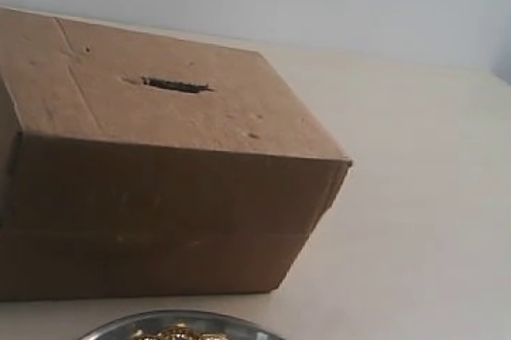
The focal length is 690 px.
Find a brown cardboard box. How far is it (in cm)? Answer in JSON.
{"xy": [123, 164], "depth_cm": 33.3}
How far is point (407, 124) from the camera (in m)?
0.795
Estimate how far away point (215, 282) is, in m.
0.424
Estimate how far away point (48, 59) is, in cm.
36.6
